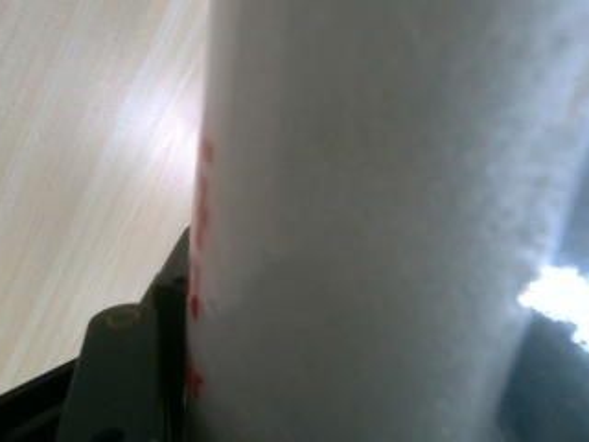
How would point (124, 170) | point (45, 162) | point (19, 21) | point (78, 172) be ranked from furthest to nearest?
point (124, 170) > point (78, 172) > point (45, 162) > point (19, 21)

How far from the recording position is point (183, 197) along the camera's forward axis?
345 mm

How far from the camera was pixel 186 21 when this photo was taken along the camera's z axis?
249 millimetres

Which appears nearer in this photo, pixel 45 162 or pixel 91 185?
pixel 45 162

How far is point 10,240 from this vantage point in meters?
0.187

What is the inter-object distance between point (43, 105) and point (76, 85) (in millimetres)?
20

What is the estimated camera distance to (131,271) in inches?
12.33

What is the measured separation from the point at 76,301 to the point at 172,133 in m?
0.133

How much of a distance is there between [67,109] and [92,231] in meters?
0.085

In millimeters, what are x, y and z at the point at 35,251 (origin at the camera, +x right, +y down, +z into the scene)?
(-138, 16, 205)

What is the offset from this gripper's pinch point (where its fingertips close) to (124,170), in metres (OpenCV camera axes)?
(-0.111, -0.039, 0.137)

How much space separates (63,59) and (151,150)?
9.9cm

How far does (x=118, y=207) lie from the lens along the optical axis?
261 millimetres

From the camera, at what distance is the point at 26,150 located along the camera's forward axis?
0.574 ft

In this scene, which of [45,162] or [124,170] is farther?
[124,170]

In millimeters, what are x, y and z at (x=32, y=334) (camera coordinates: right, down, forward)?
(-157, 68, 229)

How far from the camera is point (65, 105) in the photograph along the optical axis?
0.609 ft

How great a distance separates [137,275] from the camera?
32.4 cm

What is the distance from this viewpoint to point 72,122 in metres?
0.194

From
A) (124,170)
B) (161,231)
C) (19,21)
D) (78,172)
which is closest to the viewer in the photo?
(19,21)

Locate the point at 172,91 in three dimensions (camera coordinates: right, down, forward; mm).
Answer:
(-83, -87, 265)

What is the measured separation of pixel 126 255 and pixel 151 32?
158 millimetres

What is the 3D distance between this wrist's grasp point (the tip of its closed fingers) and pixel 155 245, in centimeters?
25.4

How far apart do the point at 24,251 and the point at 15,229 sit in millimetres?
16

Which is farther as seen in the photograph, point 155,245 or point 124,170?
point 155,245
